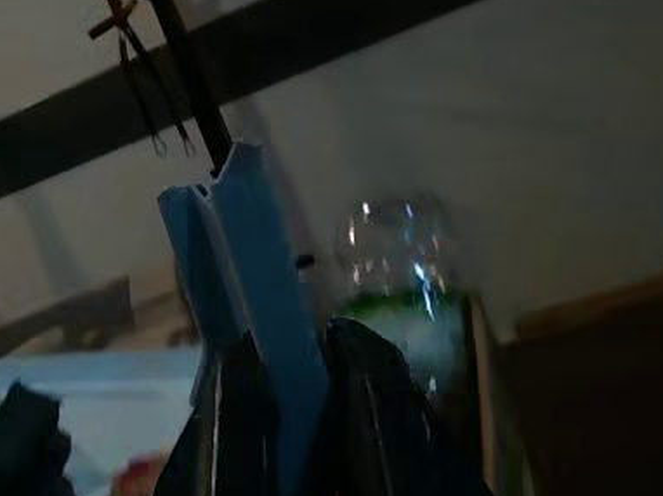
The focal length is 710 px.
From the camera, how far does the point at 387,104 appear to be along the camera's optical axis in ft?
2.78

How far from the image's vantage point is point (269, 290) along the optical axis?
3.59 inches

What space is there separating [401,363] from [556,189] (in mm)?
843

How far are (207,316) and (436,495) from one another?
0.172 feet

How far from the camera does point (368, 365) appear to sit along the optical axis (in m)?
0.09

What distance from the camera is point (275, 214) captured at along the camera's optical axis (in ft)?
0.31

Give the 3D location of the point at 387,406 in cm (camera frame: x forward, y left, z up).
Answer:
(8.2, -0.6, -1.8)

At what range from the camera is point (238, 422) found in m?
0.08

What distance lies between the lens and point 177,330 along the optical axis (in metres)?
0.47

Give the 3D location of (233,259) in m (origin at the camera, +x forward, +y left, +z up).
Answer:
(0.093, 0.013, -0.001)

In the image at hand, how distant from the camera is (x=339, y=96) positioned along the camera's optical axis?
840 millimetres

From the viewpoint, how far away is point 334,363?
0.313 feet

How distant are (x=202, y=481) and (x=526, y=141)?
0.86 metres

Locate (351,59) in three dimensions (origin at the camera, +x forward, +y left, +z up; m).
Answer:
(0.836, -0.021, 0.222)

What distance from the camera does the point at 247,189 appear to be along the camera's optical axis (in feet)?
0.31
